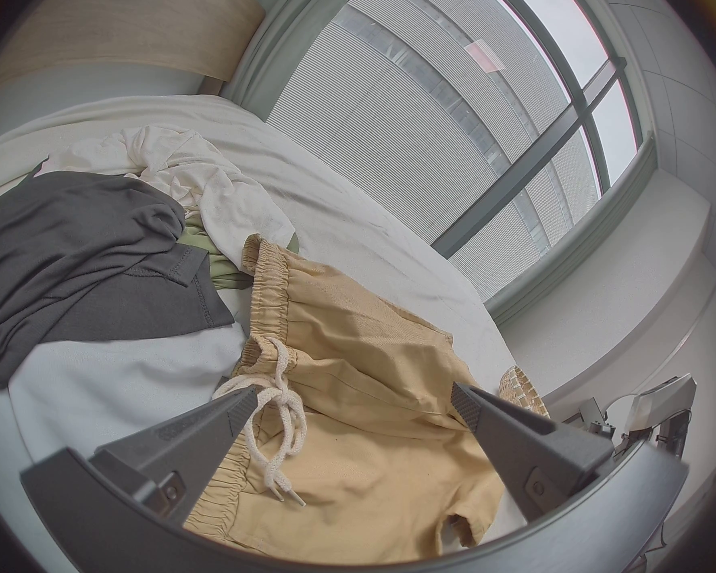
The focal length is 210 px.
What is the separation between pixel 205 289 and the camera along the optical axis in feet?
0.52

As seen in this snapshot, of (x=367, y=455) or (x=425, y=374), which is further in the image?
(x=425, y=374)

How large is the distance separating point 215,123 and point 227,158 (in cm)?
24.9

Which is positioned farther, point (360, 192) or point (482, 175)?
point (482, 175)

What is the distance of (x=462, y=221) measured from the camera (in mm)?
1294

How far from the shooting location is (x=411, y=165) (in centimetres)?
108.2

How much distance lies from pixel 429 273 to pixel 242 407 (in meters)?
0.75

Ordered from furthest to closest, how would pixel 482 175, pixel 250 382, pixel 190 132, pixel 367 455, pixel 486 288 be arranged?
pixel 486 288 > pixel 482 175 > pixel 190 132 > pixel 367 455 > pixel 250 382

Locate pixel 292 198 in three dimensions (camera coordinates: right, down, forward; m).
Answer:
(-0.138, -0.187, 0.409)

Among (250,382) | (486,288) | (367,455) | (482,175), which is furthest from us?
(486,288)

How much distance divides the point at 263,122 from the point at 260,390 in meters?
1.06

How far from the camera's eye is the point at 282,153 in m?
0.55

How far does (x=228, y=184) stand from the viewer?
0.746 ft

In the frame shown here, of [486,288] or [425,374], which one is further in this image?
[486,288]

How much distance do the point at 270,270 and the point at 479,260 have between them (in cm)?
159.9

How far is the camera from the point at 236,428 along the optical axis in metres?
0.07

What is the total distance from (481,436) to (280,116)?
1289 mm

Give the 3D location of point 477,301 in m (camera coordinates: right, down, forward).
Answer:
(0.720, 0.093, 1.152)

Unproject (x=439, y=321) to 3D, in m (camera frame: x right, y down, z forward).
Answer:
(0.209, 0.089, 0.514)

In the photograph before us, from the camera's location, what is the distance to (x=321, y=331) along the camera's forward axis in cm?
16.5

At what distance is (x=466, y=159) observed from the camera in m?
1.07

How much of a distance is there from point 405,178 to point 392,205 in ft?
0.60

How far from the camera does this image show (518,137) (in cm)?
95.7
